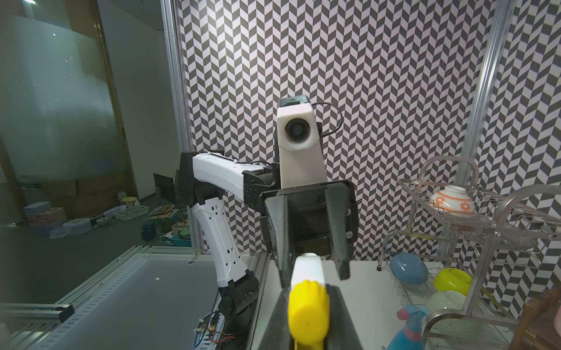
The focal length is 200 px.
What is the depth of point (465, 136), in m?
0.686
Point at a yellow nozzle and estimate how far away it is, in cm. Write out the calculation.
Position in the image: (308, 309)
Endpoints: (288, 315), (329, 315)
Apparent size = 329 − 288 = 41 px
True size ≈ 1.3 cm
Distance from the camera = focal length × true size / apparent size = 200 × 1.3 / 41 = 6.3 cm
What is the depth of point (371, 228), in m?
0.772
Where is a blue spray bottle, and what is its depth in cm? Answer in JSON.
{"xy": [406, 334], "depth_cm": 36.0}
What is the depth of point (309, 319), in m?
0.061
